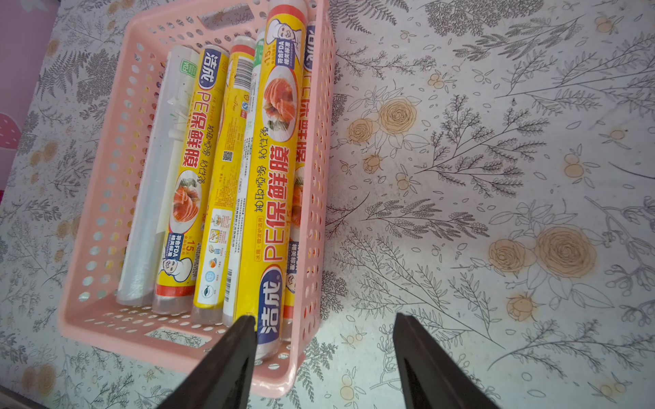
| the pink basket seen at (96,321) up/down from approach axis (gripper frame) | Down: 11.6 cm. |
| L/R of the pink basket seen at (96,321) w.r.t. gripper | Left. |
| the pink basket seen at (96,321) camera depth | 23.1 cm. |
